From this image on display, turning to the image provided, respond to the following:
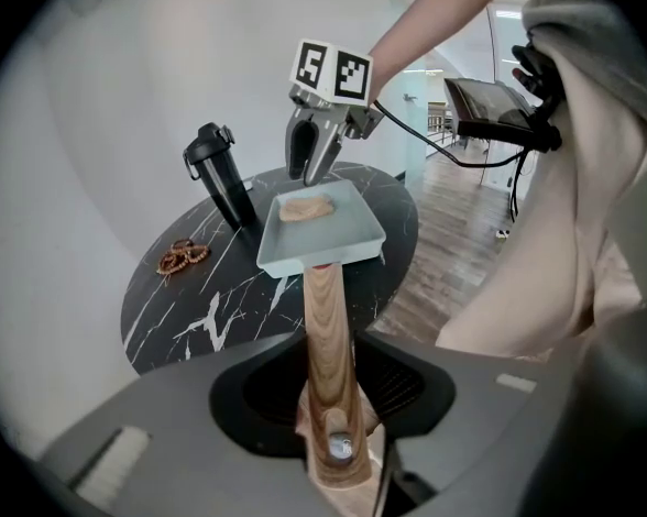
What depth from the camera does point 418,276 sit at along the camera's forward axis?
3.139 ft

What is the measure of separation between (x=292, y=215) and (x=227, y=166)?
0.528ft

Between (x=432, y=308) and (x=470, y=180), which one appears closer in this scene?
(x=432, y=308)

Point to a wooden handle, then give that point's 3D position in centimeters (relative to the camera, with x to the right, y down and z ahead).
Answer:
[324, 332], at (0.0, 4.9, 10.4)

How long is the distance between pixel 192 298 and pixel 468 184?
2653mm

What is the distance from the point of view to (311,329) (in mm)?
106

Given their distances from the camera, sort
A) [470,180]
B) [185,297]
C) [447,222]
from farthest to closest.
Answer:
[470,180], [447,222], [185,297]

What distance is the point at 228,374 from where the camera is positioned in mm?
48

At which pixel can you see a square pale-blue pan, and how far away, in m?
(347, 239), 0.245 m

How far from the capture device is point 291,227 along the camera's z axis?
30.0 centimetres

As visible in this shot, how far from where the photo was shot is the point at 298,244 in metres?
0.259

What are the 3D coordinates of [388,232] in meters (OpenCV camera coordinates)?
(0.100, -0.039, 0.241)

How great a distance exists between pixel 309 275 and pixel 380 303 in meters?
0.093

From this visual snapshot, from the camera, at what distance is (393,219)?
0.260 meters

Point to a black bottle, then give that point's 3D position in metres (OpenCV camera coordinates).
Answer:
(221, 172), at (-0.193, -0.160, 0.263)

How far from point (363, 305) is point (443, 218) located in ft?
5.107

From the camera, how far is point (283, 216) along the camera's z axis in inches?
11.72

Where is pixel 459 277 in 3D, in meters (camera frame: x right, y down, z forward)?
(0.858, 0.132, 0.871)

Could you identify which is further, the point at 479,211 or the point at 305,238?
the point at 479,211

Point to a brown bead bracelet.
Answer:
[184, 256]

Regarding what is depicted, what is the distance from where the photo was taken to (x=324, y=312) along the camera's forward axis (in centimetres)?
10.7
